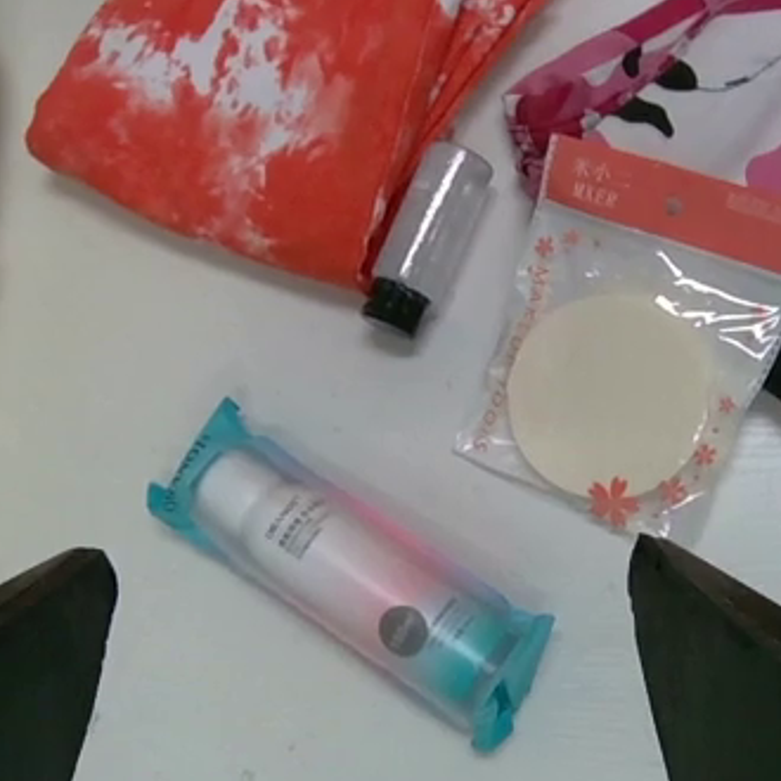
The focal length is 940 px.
If the teal-capped tube were slid to the black cap located at (396, 308), which way would it move in the image, down or up?
up
which way from the jaws is the teal-capped tube in the image, right or left?
left
